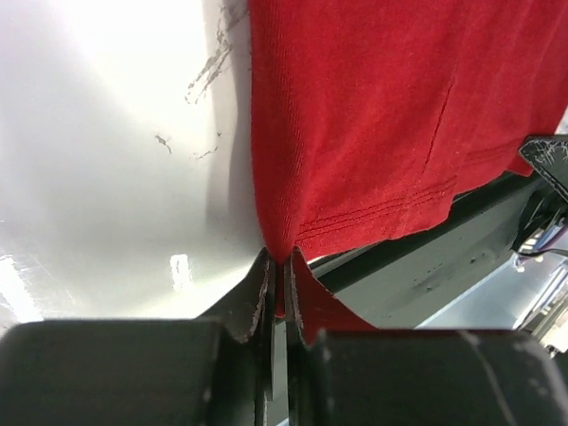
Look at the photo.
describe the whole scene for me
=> Two dark gripper fingers at the bottom hold the edge of a red stitched cloth, probably a garment. A white surface with dark scuff marks fills the left side, and past its edge on the right is a grey-green area with some cables. Part of another black device touches the cloth at the right edge.
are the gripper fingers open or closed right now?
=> closed, pinching some fabric
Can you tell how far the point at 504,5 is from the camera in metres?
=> 0.148 metres
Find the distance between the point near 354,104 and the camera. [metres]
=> 0.130 metres
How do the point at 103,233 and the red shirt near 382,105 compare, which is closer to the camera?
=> the point at 103,233
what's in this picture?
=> A dark gripper pinching the edge of a red piece of fabric over a scuffed white surface.
